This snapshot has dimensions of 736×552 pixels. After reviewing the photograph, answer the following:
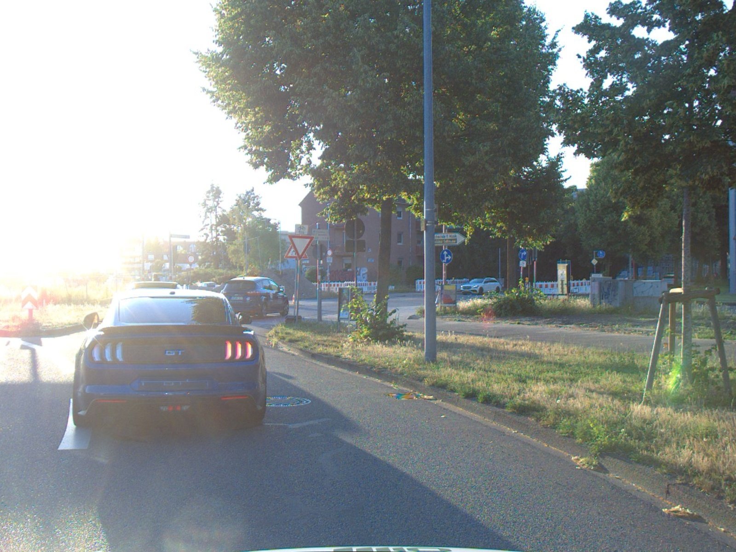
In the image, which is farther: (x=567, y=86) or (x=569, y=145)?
(x=567, y=86)

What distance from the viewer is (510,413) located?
806 cm

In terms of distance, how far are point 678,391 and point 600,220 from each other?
56373 mm

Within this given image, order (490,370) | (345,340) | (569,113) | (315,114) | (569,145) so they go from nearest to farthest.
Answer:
1. (569,145)
2. (569,113)
3. (490,370)
4. (315,114)
5. (345,340)

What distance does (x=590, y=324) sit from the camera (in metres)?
21.7

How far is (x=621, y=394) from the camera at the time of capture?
8.83 metres

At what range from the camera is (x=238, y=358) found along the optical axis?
6.95m

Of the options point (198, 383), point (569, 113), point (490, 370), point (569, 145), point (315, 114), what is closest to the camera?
point (198, 383)

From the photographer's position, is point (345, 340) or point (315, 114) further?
point (345, 340)

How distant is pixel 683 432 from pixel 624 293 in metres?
21.6

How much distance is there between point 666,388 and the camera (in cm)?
869

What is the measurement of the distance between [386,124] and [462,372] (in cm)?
534

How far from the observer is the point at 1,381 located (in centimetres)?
1094

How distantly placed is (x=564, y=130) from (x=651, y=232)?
5833cm

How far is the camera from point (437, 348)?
49.5ft

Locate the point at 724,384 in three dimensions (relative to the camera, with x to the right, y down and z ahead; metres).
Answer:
(4.13, 1.20, 8.71)

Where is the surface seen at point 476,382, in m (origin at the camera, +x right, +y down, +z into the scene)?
(1.44, 1.35, 9.88)

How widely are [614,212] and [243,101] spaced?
51402 mm

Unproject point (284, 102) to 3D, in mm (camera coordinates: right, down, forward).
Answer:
(-1811, -3554, 15929)

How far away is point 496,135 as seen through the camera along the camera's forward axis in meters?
15.7

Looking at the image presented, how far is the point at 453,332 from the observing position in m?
20.3

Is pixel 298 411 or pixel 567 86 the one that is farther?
pixel 567 86

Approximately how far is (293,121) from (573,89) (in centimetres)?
737
